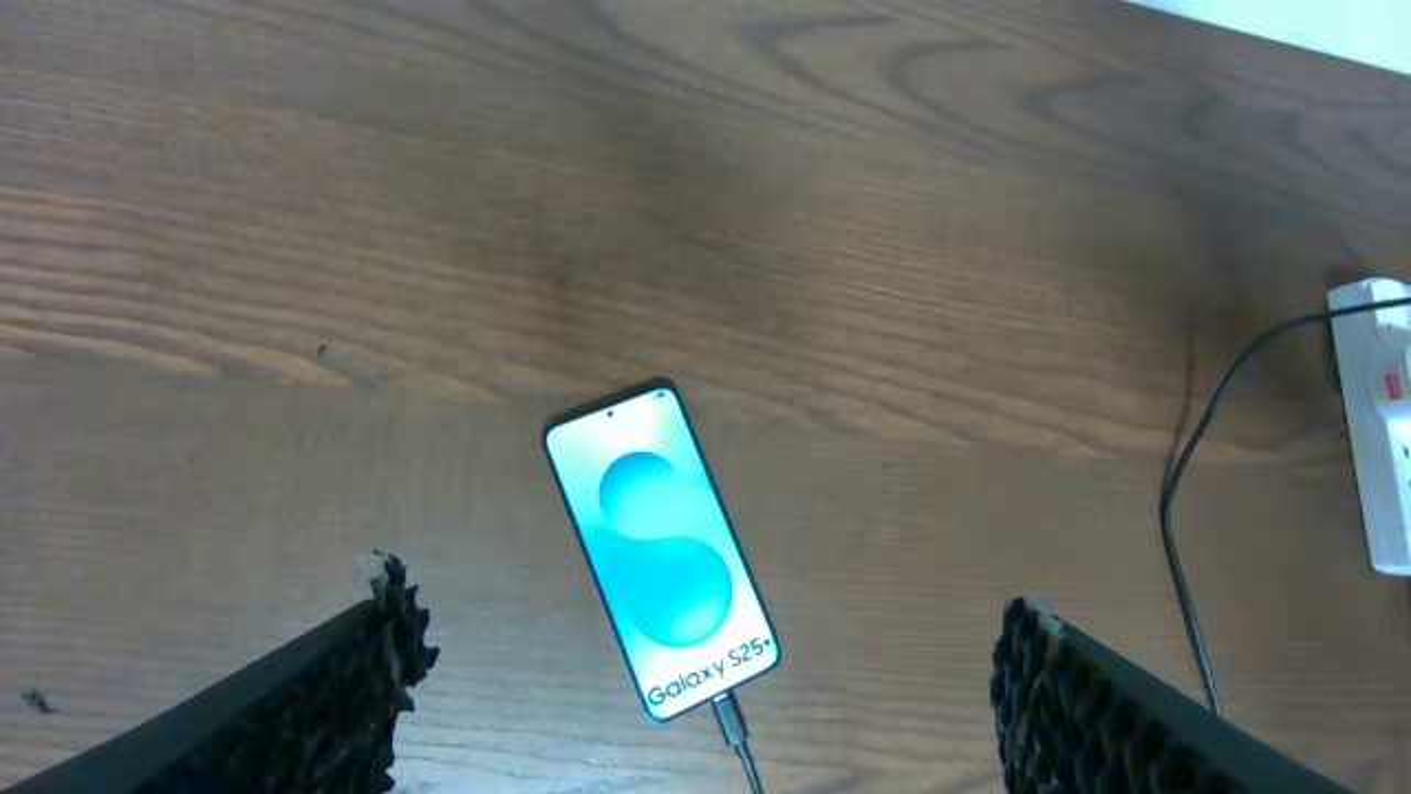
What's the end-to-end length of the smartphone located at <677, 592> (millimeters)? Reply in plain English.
In real life, the smartphone located at <677, 592> is about 161 millimeters long.
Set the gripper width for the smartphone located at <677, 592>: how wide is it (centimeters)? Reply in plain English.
The breadth of the smartphone located at <677, 592> is about 7.4 centimeters.
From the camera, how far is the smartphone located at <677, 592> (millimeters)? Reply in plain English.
The estimated depth of the smartphone located at <677, 592> from the camera is 364 millimeters.
